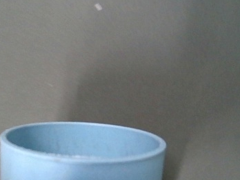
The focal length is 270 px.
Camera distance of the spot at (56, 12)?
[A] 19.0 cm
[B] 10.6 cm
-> A
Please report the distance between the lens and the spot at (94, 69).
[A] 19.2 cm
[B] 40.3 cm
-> A
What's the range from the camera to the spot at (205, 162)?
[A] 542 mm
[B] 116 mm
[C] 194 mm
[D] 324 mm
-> C
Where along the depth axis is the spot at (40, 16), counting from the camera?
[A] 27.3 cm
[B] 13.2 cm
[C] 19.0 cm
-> C
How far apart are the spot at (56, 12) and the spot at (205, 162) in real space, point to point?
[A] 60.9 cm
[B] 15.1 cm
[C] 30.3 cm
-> B
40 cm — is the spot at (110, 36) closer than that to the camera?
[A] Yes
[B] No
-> A
